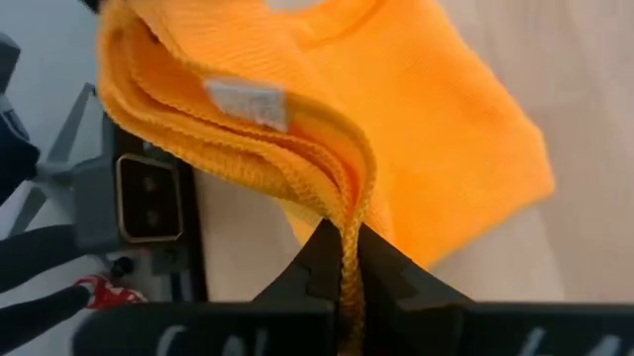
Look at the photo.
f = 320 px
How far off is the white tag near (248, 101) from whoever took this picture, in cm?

Approx. 10.0 centimeters

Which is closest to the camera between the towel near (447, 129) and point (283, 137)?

Point (283, 137)

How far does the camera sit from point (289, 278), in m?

Approx. 0.065 meters

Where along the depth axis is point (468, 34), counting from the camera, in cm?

Approx. 18.9 centimeters

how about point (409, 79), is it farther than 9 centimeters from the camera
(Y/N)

Y

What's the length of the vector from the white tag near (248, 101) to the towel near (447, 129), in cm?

Approx. 12.1 centimeters

